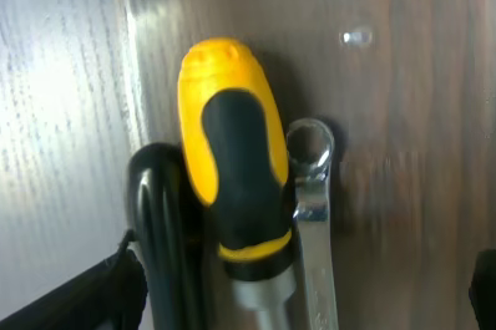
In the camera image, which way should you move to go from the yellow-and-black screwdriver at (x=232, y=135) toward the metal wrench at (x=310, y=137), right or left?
right
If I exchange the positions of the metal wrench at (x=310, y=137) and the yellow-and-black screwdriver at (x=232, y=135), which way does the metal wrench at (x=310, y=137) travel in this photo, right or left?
left
